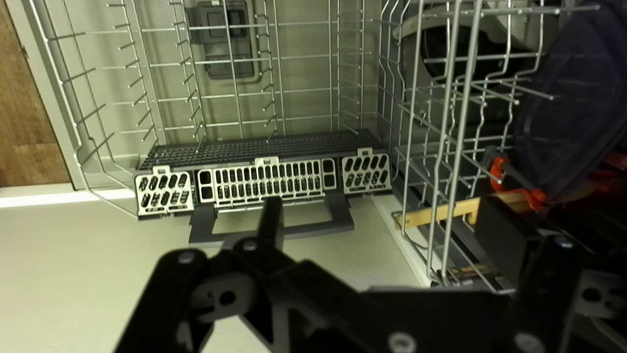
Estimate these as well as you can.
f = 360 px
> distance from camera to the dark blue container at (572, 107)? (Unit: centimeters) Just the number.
35.5
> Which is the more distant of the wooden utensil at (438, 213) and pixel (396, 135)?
pixel (396, 135)
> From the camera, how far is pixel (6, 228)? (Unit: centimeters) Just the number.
80.3
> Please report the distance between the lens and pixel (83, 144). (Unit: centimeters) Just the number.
76.3
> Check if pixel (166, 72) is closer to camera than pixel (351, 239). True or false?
false
